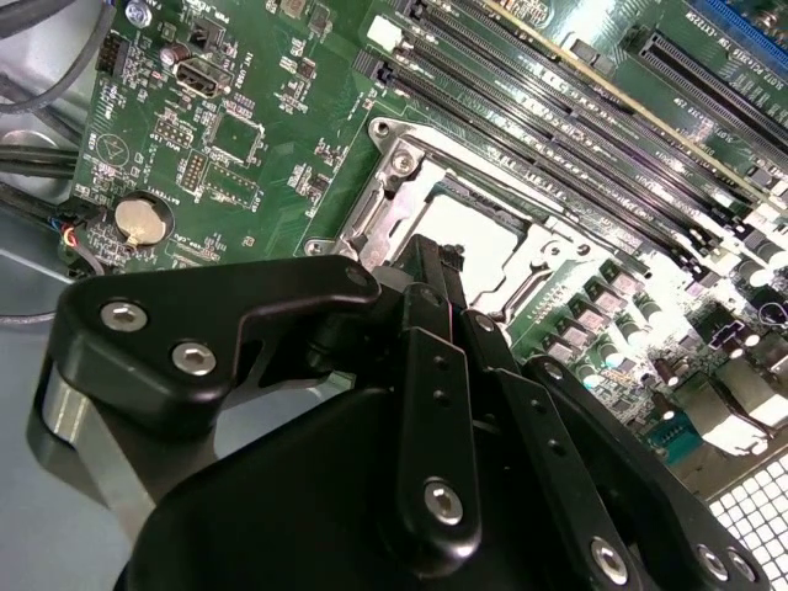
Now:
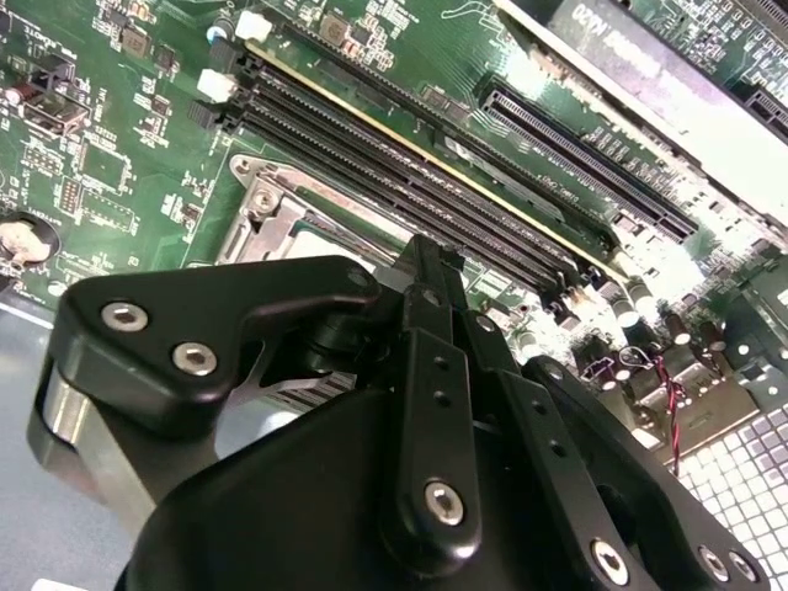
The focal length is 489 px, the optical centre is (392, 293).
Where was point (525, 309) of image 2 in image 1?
[649, 276]
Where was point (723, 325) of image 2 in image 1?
out of view
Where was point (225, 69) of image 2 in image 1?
[399, 14]
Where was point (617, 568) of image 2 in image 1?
on the gripper
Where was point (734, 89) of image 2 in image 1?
out of view
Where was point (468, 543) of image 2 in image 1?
on the gripper
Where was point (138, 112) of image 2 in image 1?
[281, 76]
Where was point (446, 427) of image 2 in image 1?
on the gripper
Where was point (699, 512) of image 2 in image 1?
on the gripper
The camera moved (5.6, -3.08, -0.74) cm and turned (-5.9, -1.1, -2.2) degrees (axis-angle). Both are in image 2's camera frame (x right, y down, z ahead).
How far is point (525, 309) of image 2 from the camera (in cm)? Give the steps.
Match in image 1: (649, 276)
Lens distortion: small
Without the rotation = (649, 276) rotated by (5.9, 1.1, 2.2) degrees = (665, 235)
Parallax in x = 665 - 525 = 140 px
Pixels from centre = 665 - 392 = 273 px
Depth = (focal length * move right - pixels from centre * move ahead) / parallax = (489 * 5.6 - 273 * (-0.74)) / 140 = (2738.4 - (-202.02)) / 140 = 2940.42 / 140 = 21.0 cm
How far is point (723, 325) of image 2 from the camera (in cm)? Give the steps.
Match in image 1: out of view, so can't triangulate
Depth ≈ 20.5 cm
